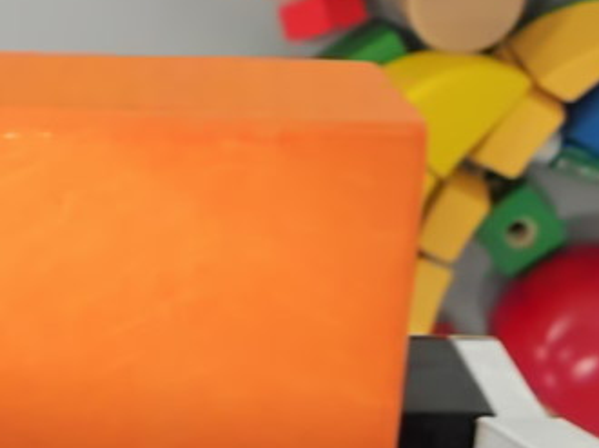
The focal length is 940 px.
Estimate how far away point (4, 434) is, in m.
0.087
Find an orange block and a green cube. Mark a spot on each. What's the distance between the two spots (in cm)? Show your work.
Orange block: pixel (157, 253), depth ≈ 8.2 cm
Green cube: pixel (523, 231), depth ≈ 38.9 cm
Difference in the image plane ≈ 15.6 cm
Depth difference = 38.9 - 8.2 = 30.7 cm
Total distance = √(difference in the image plane² + depth difference²) = √(15.6² + 30.7²) = 34.4 cm
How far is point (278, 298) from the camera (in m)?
0.083
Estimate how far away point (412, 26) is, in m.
0.343
